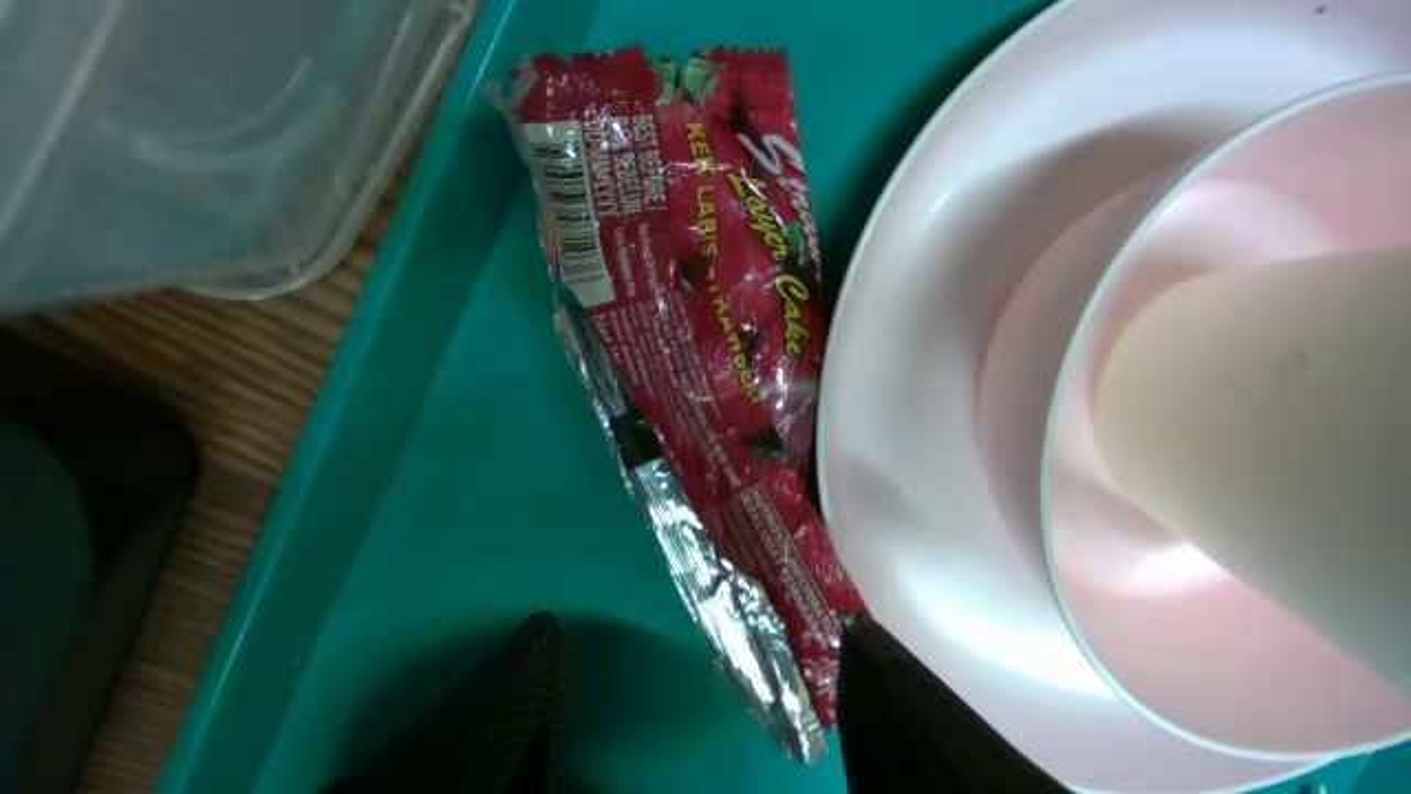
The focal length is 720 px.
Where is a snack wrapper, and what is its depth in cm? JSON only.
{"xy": [658, 142], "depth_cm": 13.2}
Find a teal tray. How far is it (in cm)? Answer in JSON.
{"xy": [453, 526], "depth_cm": 16.0}
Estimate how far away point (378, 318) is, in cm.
13.7
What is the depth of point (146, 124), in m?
0.138
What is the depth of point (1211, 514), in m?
0.124
